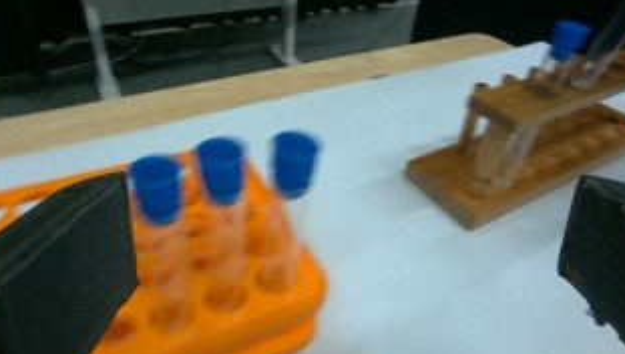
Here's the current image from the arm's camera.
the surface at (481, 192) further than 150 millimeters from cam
yes

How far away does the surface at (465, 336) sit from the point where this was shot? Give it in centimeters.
22.9

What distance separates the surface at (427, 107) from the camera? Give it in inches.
16.6

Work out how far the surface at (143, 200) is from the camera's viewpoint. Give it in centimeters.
13.0

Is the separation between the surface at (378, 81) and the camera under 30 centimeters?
no

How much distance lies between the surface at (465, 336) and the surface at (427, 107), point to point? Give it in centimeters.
24.7

